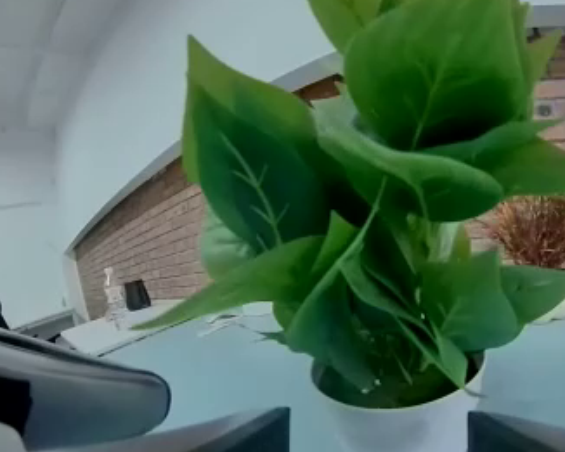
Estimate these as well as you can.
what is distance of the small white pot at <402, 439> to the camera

approx. 84 millimeters

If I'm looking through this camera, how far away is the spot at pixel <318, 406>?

approx. 226 millimeters

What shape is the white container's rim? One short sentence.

The rim is round.

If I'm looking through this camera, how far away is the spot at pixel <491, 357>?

approx. 206 millimeters

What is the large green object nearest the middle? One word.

Plant

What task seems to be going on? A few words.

Reaching to grasp a potted plant

